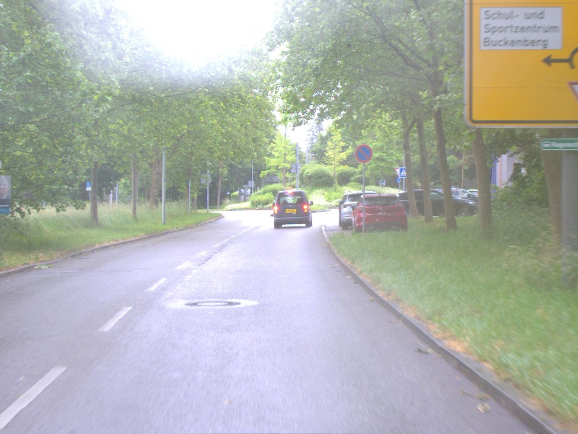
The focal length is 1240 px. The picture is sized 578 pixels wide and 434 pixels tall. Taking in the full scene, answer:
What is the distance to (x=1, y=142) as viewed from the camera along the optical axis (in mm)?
30078

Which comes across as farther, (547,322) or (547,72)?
(547,72)

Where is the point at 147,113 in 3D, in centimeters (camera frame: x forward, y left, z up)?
(5131, 587, 429)

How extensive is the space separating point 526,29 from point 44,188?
72.3 ft

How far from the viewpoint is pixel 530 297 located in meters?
14.7

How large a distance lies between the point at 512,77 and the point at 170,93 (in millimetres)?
35984

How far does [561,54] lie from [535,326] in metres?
4.98

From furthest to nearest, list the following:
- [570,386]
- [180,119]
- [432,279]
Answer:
[180,119], [432,279], [570,386]

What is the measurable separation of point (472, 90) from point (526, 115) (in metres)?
0.72

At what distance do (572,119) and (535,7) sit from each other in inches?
56.6

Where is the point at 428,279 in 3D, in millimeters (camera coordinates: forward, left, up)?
(18171, -2042, -907)

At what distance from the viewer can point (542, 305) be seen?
13.4m

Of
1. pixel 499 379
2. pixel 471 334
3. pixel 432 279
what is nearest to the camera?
pixel 499 379

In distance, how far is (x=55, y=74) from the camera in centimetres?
3152

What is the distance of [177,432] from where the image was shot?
7893 mm

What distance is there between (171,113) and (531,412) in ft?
141

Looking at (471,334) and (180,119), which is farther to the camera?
(180,119)

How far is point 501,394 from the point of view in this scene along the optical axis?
9.18 m

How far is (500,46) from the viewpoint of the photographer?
15147 mm

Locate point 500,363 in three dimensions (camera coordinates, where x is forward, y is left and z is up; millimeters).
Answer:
(10125, -1720, -1185)

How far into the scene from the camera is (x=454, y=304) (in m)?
14.9

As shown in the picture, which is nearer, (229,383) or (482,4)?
(229,383)

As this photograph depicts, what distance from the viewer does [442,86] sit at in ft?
50.0
